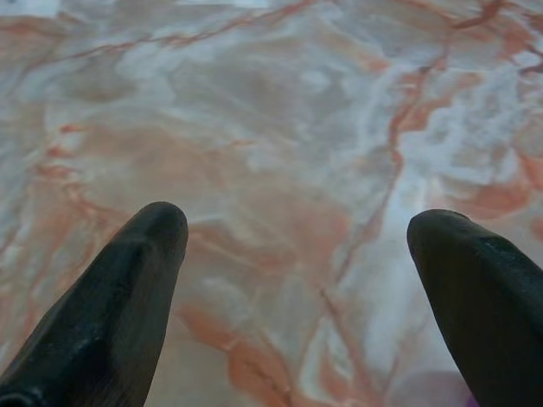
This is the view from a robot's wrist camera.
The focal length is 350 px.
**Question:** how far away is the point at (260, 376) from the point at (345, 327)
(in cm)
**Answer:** Best guess: 5.4 centimetres.

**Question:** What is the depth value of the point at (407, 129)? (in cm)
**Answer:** Estimated at 28.1 centimetres.

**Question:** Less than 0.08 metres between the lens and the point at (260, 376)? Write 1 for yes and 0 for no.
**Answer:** 0

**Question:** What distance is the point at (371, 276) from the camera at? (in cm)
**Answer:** 21.5 centimetres.

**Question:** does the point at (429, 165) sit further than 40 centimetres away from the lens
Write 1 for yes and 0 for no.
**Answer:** 0

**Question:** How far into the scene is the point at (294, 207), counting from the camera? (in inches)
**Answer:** Close to 9.5 inches.

